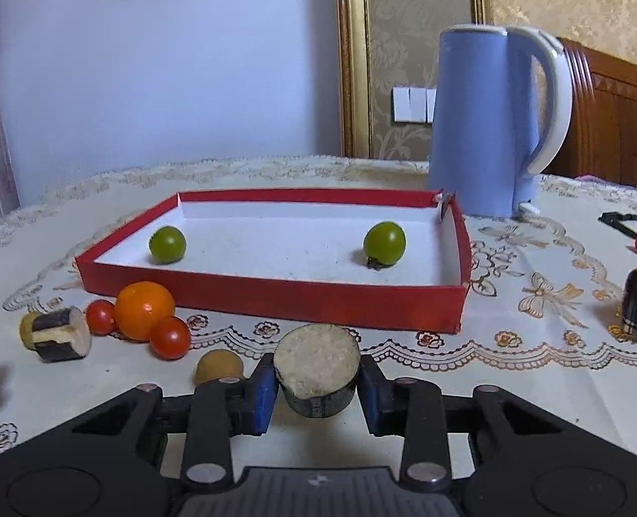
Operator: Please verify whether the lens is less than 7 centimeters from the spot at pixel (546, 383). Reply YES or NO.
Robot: NO
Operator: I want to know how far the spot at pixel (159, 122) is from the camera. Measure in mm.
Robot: 1002 millimeters
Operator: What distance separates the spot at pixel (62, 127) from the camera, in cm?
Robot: 99.0 centimeters
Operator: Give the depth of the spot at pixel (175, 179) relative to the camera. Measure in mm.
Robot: 636 millimeters
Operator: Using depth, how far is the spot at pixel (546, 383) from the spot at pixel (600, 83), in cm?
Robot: 109.7 centimeters
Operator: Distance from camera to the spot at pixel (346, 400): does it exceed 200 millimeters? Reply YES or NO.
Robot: NO
